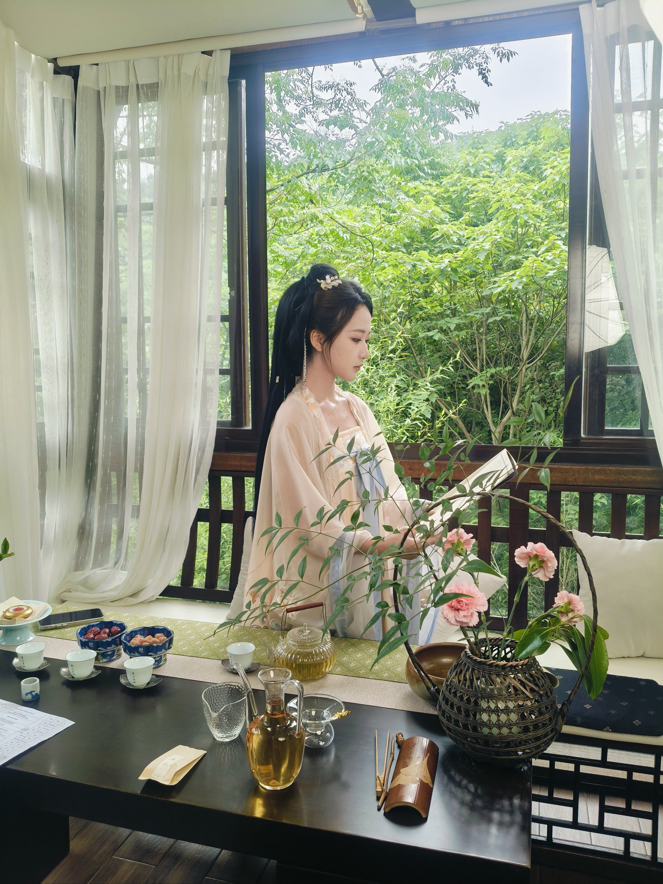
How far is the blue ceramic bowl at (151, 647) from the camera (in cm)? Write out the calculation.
Edges: (121, 641), (173, 641)
Physical size ≈ 11.2 cm
Apparent size = 173 − 121 = 52 px
Focal length ≈ 660 px
Distance = focal length × physical size / apparent size = 660 × 11.2 / 52 = 142.2 cm
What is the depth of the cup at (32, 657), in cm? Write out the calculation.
Edges: (15, 650), (44, 650)
Physical size ≈ 6.0 cm
Apparent size = 44 − 15 = 29 px
Distance = focal length × physical size / apparent size = 660 × 6.0 / 29 = 136.6 cm
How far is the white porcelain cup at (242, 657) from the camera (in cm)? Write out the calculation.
Edges: (226, 648), (254, 648)
Physical size ≈ 5.9 cm
Apparent size = 254 − 226 = 28 px
Distance = focal length × physical size / apparent size = 660 × 5.9 / 28 = 139.1 cm
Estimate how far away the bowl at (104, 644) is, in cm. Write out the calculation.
Edges: (76, 632), (126, 632)
Physical size ≈ 10.8 cm
Apparent size = 126 − 76 = 50 px
Distance = focal length × physical size / apparent size = 660 × 10.8 / 50 = 142.6 cm
